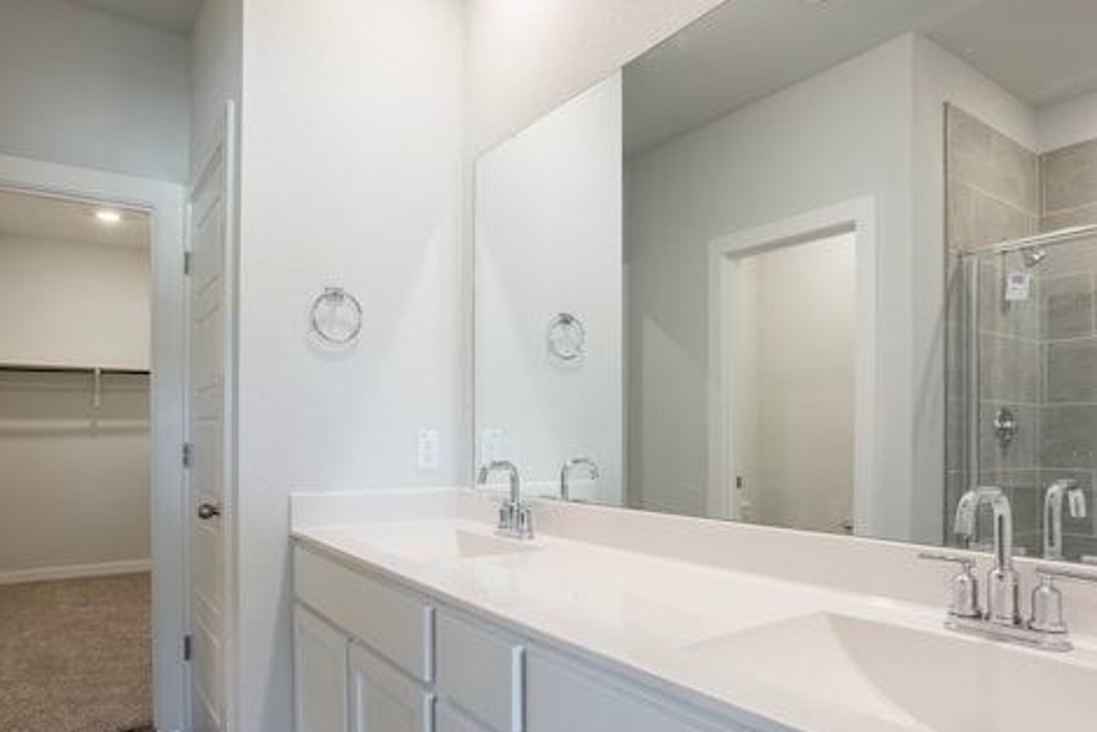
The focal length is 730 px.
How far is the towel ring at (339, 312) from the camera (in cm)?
209.4
